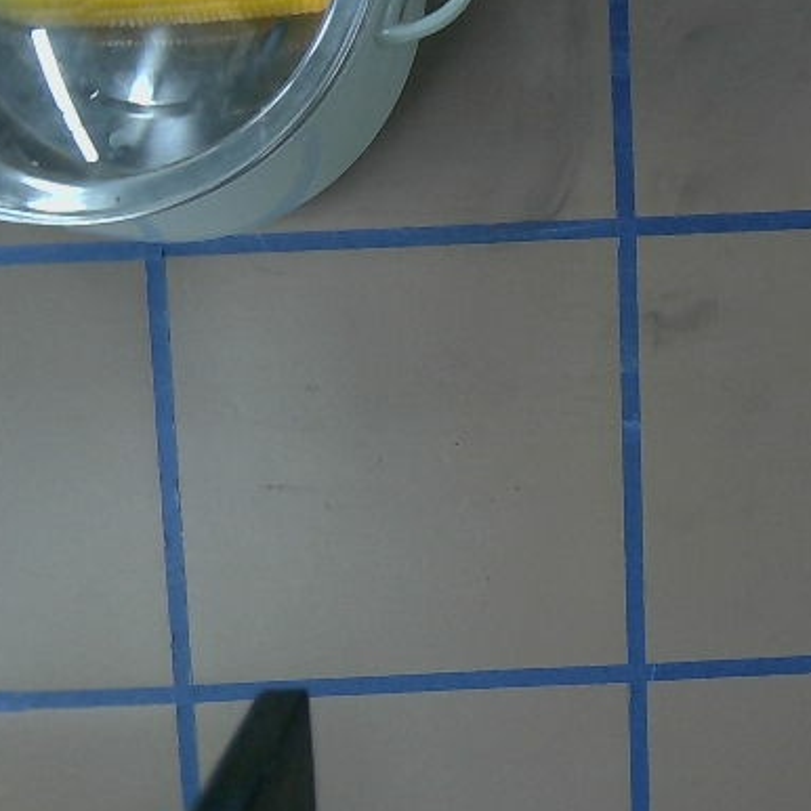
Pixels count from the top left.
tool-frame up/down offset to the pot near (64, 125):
12.9 centimetres up
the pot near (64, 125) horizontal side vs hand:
left
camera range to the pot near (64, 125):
42.2 centimetres
